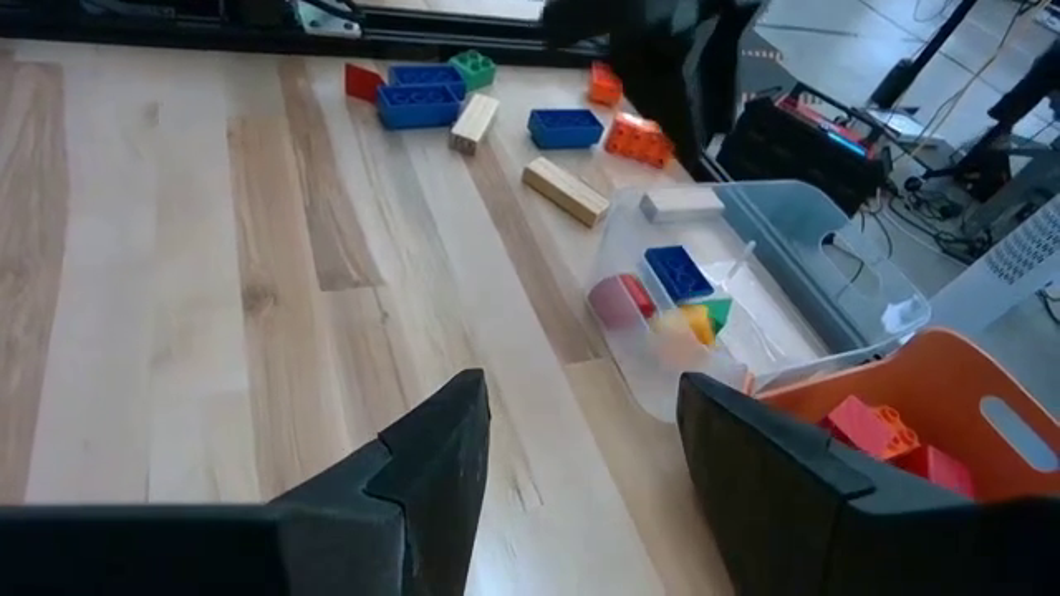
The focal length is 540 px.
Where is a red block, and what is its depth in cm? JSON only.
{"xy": [925, 462], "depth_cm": 31.8}
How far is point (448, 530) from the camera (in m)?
0.075
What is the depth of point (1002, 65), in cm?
313.1
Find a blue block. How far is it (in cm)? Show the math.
Location: (565, 129)
Opposite edges: (529, 129), (603, 129)
Size in pixels = 603 − 529 = 74 px
Actual size ≈ 7.0 cm
Depth = focal length × actual size ÷ size in pixels = 540 × 7.0 ÷ 74 = 51.1 cm
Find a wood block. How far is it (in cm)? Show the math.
Location: (547, 176)
Opposite edges: (528, 165), (601, 214)
Size in pixels = √((601 − 528)² + (214 − 165)²) = 88 px
Actual size ≈ 7.4 cm
Depth = focal length × actual size ÷ size in pixels = 540 × 7.4 ÷ 88 = 45.4 cm
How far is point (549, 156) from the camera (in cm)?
49.1
